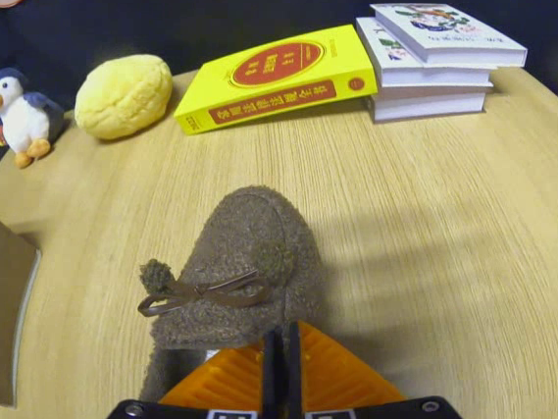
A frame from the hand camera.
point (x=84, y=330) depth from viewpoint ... 254 mm
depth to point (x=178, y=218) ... 329 mm
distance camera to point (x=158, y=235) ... 320 mm
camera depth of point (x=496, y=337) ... 182 mm
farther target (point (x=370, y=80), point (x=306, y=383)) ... point (x=370, y=80)
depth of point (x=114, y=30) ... 555 mm
